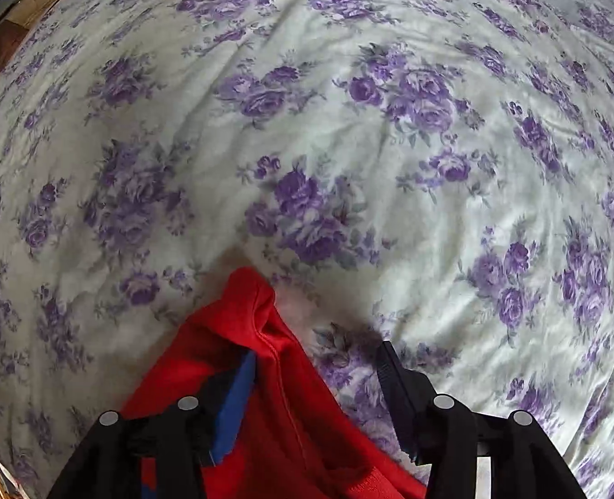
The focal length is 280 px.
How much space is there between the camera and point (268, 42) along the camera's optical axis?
135mm

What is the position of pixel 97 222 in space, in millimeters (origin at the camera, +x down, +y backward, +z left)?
(-17, -120, 112)

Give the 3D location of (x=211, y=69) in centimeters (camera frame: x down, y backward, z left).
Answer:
(-10.5, -13.1, 5.5)

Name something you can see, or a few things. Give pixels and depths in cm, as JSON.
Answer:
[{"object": "pants", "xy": [267, 331], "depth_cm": 10.8}]

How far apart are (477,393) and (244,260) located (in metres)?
0.12

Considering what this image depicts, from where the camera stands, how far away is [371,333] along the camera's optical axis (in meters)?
0.11

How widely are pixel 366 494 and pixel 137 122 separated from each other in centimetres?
21.5

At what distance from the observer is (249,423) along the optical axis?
3.97 inches

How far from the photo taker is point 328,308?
0.11 meters

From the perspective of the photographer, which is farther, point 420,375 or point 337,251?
point 337,251

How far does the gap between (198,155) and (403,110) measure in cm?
10.4

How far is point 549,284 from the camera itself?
0.355 feet

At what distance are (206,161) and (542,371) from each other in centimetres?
20.3

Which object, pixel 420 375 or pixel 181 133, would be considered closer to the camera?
pixel 420 375

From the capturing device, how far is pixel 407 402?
7.3 cm

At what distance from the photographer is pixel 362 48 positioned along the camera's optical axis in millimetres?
134

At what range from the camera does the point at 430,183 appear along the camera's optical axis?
11.9cm

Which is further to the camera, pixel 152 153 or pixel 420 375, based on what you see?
pixel 152 153
